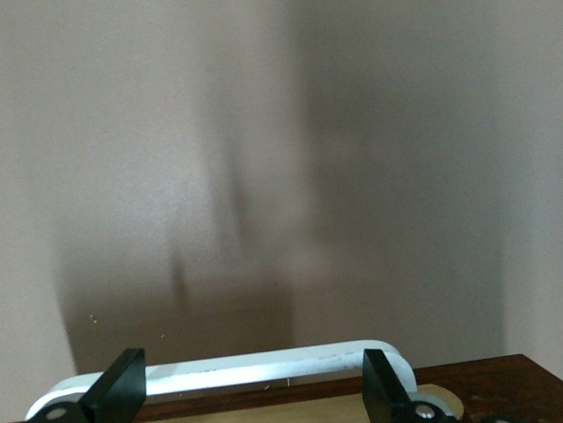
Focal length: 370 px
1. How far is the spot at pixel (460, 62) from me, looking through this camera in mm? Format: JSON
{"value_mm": 276}
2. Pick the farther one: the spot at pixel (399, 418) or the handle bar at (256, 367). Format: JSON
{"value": "handle bar at (256, 367)"}
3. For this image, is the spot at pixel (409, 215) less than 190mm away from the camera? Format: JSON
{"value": false}
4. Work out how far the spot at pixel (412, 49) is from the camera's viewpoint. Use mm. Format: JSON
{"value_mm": 272}
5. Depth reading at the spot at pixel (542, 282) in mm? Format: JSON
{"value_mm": 307}
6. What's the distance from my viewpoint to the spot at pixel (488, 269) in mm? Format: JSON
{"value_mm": 303}
